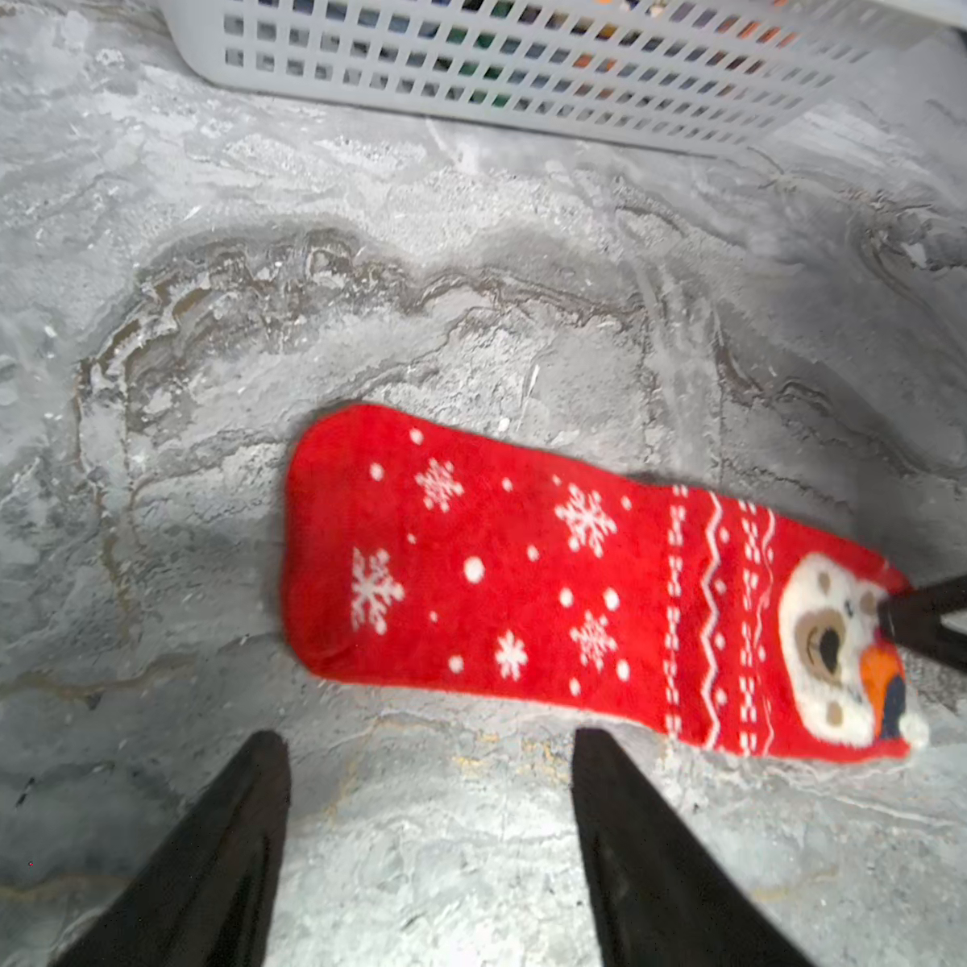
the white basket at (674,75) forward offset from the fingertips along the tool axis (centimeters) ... 20.2
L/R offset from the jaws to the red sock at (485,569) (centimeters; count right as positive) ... +1.7
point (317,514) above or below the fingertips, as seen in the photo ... above
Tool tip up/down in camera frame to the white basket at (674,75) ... up
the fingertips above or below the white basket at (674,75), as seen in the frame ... below
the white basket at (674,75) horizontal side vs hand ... right
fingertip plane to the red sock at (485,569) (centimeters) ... 8.3
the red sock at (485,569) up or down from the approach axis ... down
